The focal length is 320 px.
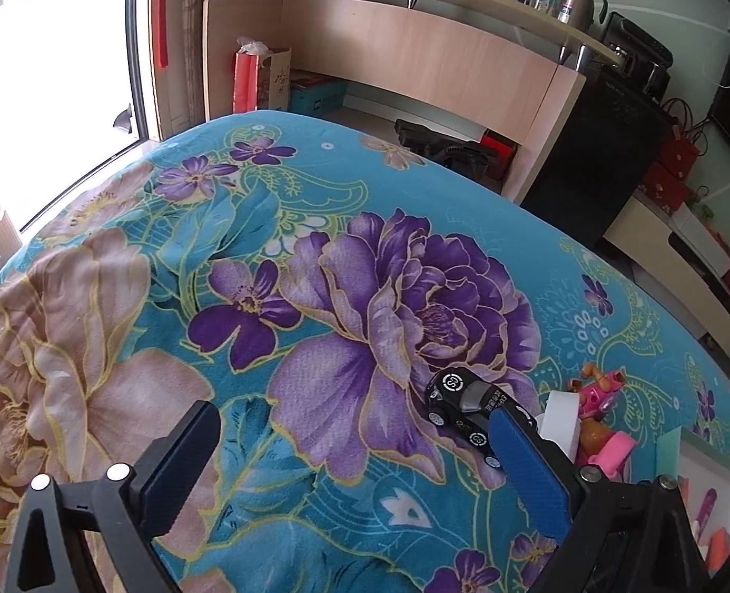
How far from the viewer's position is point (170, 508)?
0.062 metres

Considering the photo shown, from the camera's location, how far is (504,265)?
10.18 inches

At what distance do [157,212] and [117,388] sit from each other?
14.2 cm

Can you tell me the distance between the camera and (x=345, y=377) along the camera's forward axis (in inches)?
6.90

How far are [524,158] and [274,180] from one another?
38.88 inches

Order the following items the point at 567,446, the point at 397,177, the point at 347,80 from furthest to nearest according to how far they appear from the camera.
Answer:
the point at 347,80, the point at 397,177, the point at 567,446

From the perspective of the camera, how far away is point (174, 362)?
15.6 centimetres

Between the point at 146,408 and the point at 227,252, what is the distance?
11.4 cm

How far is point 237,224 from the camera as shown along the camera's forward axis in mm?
226

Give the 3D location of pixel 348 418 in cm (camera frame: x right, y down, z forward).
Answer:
(-0.8, 6.4, 16.1)

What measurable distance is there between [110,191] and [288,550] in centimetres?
31.0

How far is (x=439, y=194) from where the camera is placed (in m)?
0.303

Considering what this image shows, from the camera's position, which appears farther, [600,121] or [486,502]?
[600,121]

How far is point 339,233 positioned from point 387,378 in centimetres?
11.6

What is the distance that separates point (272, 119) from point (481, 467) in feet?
1.360

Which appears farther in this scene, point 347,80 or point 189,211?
point 347,80

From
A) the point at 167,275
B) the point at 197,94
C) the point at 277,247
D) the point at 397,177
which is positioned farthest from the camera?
the point at 197,94

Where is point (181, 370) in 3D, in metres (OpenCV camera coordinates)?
(-0.101, 0.040, 0.155)

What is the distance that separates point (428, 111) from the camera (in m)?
1.326

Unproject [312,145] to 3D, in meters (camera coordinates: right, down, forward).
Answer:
(-0.055, -0.163, 0.317)

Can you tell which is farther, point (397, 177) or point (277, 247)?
point (397, 177)

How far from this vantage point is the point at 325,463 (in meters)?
0.143

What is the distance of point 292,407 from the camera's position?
15.8 cm
